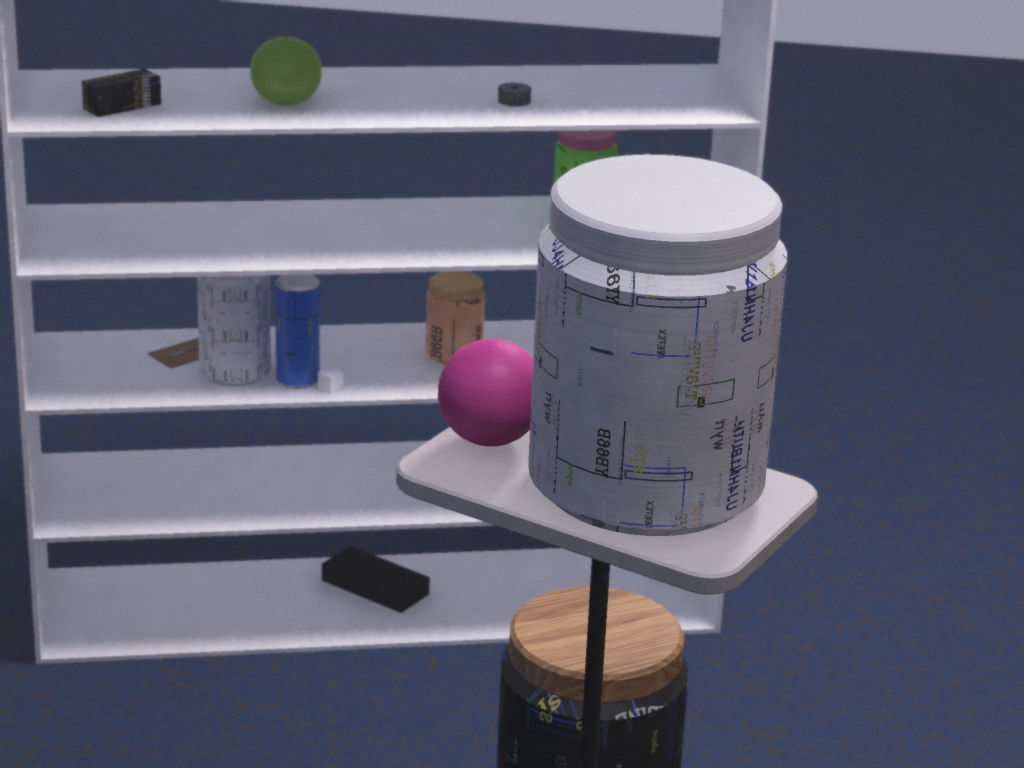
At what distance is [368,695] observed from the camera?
2753mm

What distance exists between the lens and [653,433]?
75.9 cm

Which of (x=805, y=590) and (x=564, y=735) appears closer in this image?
(x=564, y=735)

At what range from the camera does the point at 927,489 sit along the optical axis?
329.0 cm

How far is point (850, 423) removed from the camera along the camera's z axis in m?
3.476

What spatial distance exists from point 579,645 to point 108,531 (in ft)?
5.963

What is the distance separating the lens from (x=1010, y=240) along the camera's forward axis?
4.192m

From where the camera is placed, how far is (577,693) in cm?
97.7

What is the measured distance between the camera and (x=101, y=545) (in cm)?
305.6

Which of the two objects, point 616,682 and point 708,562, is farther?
point 616,682

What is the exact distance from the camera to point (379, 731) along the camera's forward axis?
268.5 cm

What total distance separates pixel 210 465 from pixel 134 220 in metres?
0.354

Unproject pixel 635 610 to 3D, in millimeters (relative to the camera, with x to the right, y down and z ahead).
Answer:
(56, 103, 1022)

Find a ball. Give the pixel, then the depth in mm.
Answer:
(487, 392), 815 mm

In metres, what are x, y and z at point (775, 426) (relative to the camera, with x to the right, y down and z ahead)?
(0.404, 0.065, 3.457)

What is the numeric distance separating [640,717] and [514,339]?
1.899m

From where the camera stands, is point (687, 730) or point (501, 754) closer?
point (501, 754)

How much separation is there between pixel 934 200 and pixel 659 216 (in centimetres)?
371.3
